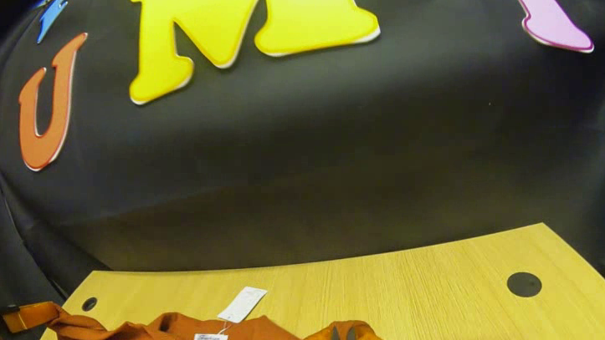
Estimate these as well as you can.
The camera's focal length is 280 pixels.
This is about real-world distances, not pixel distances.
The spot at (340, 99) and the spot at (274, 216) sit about 0.204 meters from each other.
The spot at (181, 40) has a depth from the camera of 0.320 meters.
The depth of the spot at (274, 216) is 0.380 meters.
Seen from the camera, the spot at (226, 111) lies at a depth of 0.335 meters.
